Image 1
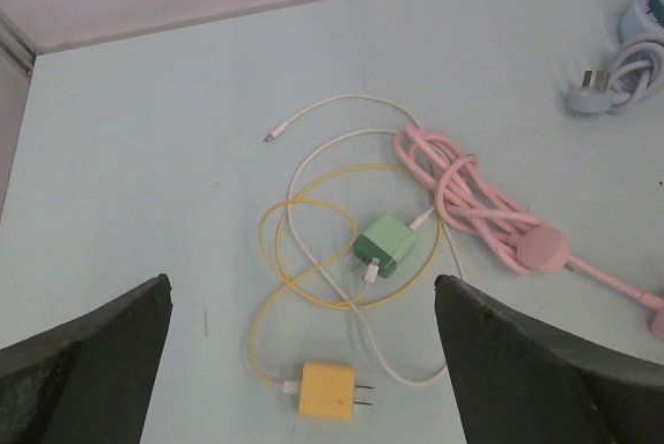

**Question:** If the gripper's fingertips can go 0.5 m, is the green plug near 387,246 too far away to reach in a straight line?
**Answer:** Nope

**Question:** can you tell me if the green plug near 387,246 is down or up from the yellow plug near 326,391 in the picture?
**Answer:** Up

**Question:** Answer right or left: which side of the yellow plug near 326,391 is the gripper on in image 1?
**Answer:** Left

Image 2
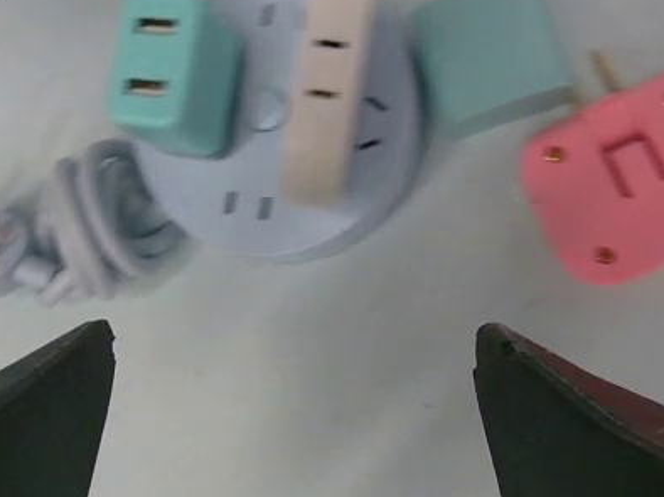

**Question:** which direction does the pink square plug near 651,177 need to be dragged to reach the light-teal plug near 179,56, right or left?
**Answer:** Left

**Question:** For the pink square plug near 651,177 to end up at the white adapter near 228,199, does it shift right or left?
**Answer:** Left

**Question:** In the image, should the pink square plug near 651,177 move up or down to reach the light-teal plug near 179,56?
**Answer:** Up

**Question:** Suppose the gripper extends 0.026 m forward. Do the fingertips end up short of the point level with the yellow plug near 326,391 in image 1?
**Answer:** Yep

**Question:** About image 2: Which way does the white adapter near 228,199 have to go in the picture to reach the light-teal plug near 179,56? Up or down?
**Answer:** Up

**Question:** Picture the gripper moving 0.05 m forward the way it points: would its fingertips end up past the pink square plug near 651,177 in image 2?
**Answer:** Nope

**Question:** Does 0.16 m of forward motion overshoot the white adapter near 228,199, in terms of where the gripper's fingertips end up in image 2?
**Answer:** Yep

